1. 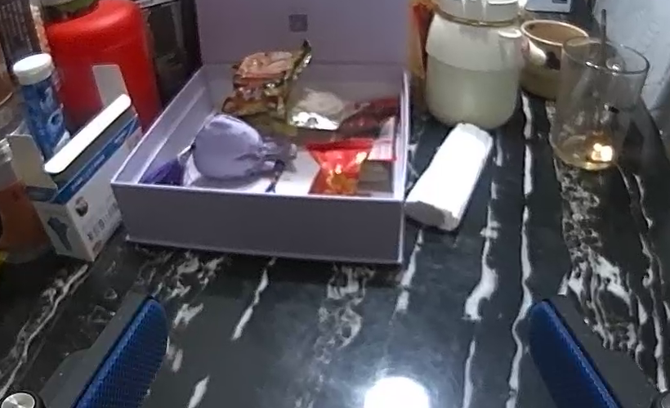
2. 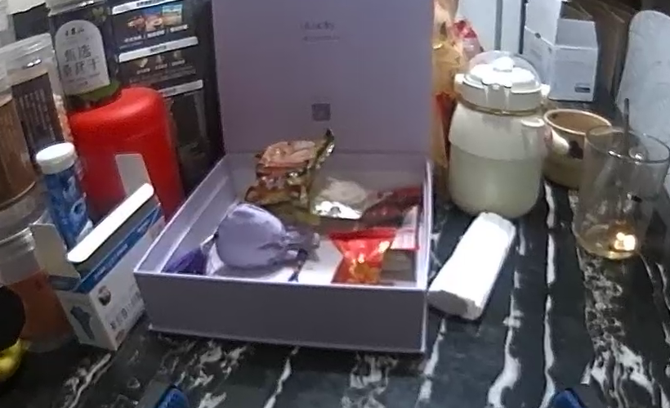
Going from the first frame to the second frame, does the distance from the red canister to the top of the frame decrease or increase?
increase
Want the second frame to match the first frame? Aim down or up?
down
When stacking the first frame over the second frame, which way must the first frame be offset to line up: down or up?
down
